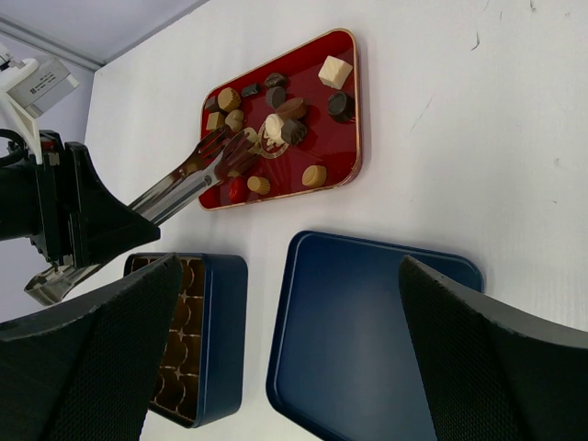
> I'd like to know which is nearer the camera: the spot at (536, 40) or the spot at (163, 92).
The spot at (536, 40) is nearer the lens.
> Compared with the spot at (526, 212), is the spot at (83, 347) farther from the camera? Write 1 for yes and 0 for no.
0
> In the actual world, the spot at (163, 92) is how far from the spot at (536, 40)? No need to be exact.
That's roughly 0.54 m.
> the depth at the spot at (445, 339)? No need to be exact.
Roughly 0.10 m.
> What is the depth value of the spot at (334, 186)? No need to be exact.
That's 0.34 m.
